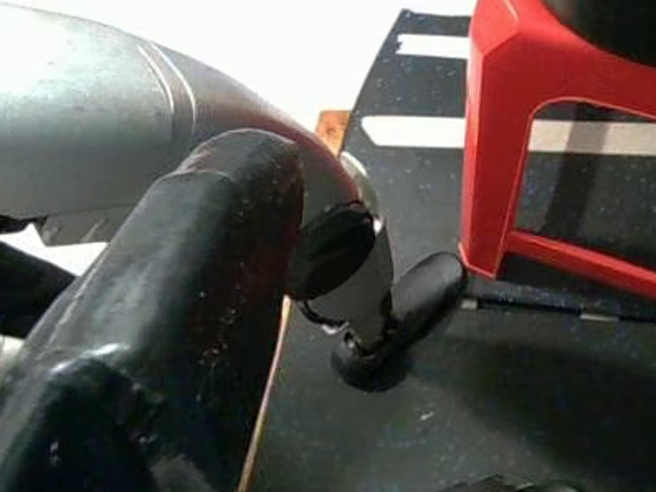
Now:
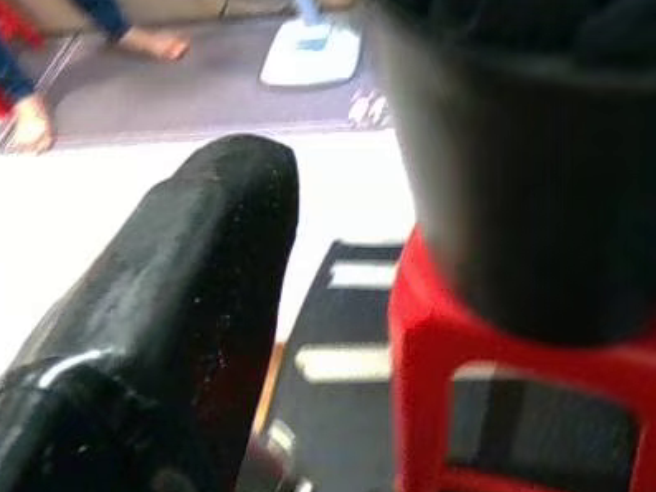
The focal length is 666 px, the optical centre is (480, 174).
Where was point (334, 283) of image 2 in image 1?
[402, 51]
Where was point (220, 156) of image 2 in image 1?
on the gripper
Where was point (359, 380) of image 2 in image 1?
[426, 147]
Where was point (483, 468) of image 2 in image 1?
[552, 237]
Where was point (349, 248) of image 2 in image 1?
[418, 18]
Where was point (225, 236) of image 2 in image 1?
on the gripper
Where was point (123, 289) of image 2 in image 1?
on the gripper
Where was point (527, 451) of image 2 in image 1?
[598, 226]
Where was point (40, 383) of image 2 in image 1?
on the gripper
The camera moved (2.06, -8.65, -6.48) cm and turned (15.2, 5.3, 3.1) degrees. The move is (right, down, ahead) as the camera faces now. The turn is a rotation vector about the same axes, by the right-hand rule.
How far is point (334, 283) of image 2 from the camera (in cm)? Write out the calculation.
Same point in image 1: (402, 51)
Lens distortion: small
Corrected for the turn = (402, 51) rotated by (-15.2, -5.3, -3.1) degrees = (338, 235)
Shift in y = 235 - 283 = -48 px
Pixels from centre = 235 - 174 = 61 px
Depth = (focal length * move down - pixels from centre * move ahead) / shift = (666 * (-8.65) - 61 * (-6.48)) / (-48) = (-5760.9 - (-395.28)) / (-48) = -5365.62 / (-48) = 111.8 cm
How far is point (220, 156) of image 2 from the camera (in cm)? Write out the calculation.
Same point in image 1: it moves with the camera, so can't triangulate
Estimated depth: about 8.1 cm
